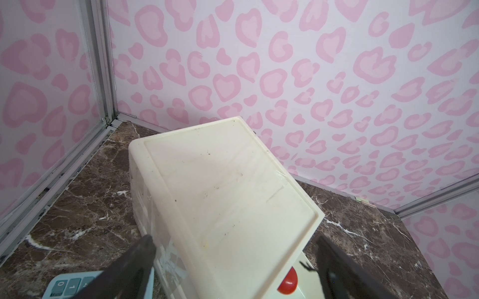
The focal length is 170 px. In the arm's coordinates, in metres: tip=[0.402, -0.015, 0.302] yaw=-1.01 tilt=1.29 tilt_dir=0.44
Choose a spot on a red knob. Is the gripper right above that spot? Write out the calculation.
Red knob: pixel (288, 285)
Spot straight below the gripper: (203, 271)
Gap right in the image: about 0.100 m
Gap up in the image: about -0.003 m
Image right, in the arm's axes = (cos(yaw), sin(yaw)) = (cos(-1.01), sin(-1.01)) = (0.532, -0.847)
Image up, in the arm's axes = (-sin(yaw), cos(yaw)) = (0.847, 0.532)
Move = gap right * image right + gap up * image up = 0.100 * (0.532, -0.847) + (-0.003) * (0.847, 0.532) = (0.051, -0.086) m
New position = tip + move = (0.402, -0.015) + (0.051, -0.086) = (0.453, -0.101) m
Length of the move = sqrt(0.051^2 + (-0.086)^2) = 0.100 m
Lined up (within 0.02 m)? 0.100 >= 0.02, so no
